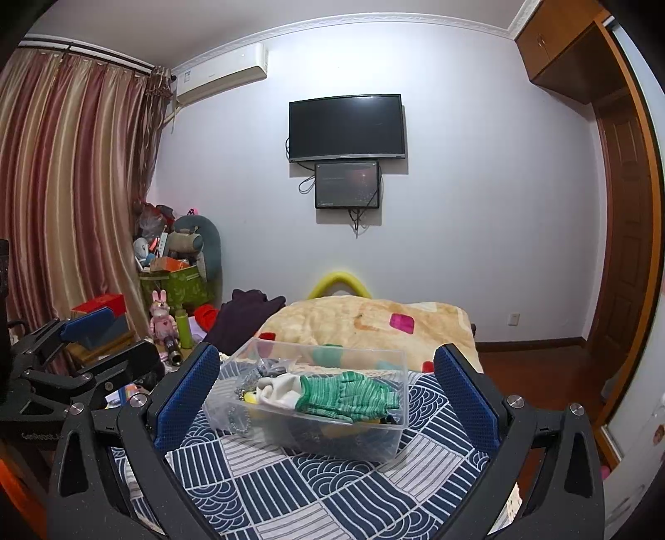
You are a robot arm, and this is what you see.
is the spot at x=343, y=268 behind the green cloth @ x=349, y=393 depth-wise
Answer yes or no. yes
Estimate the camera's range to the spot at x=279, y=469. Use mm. 233 mm
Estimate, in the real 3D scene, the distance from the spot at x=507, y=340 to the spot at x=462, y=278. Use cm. 64.8 cm
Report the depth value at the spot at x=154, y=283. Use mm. 1488 mm
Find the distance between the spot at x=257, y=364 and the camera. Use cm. 35.7 cm
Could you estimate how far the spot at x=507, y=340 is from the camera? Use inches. 59.5 in
